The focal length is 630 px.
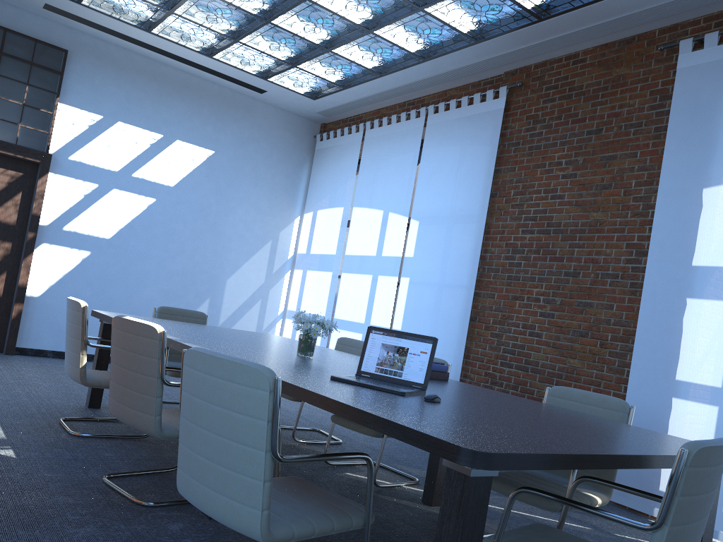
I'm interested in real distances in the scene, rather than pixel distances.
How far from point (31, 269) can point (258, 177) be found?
329cm

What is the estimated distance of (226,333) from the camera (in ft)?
17.1

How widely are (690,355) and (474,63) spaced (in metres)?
3.73

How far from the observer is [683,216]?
4.85m

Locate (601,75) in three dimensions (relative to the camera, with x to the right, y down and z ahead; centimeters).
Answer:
(221, -203, 574)

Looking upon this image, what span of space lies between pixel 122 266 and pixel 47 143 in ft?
5.59

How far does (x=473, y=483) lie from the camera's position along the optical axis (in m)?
1.84

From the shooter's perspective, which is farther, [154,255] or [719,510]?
[154,255]

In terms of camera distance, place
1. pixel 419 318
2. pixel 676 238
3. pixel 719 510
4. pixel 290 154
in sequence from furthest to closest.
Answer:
pixel 290 154
pixel 419 318
pixel 676 238
pixel 719 510

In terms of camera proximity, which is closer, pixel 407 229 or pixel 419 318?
pixel 419 318

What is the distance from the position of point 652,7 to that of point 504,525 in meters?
4.60

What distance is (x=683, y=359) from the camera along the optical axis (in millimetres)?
4676

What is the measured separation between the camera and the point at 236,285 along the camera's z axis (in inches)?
358

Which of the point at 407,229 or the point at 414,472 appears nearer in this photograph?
the point at 414,472

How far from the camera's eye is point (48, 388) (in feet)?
18.9

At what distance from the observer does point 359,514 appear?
7.74ft

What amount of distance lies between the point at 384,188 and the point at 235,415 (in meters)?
6.27

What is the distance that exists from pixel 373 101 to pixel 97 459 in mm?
5991

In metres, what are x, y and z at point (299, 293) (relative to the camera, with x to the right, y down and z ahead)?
(-0.93, -0.03, 9.29)

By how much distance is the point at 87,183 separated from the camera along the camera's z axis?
25.6ft

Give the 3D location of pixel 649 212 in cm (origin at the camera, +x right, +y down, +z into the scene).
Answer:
(238, -69, 516)

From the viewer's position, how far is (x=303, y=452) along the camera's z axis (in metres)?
4.96

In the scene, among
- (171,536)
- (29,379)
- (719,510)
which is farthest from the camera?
(29,379)
